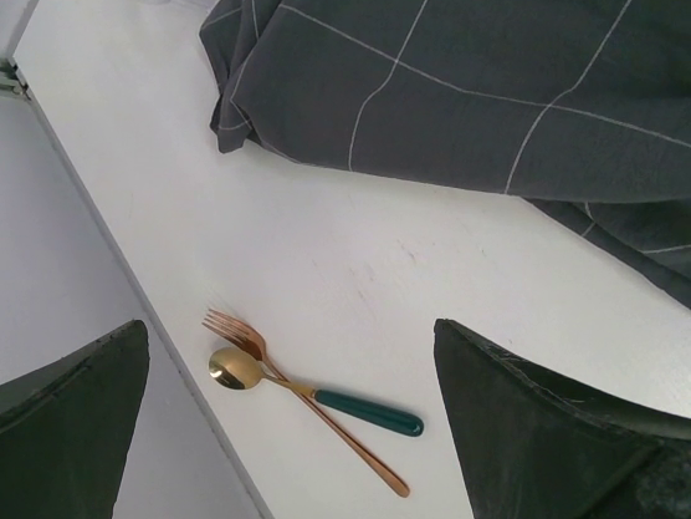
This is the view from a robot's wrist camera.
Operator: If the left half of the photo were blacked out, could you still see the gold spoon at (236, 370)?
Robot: No
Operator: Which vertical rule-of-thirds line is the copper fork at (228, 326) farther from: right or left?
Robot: Right
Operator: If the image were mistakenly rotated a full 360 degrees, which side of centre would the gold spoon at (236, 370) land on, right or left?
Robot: Left
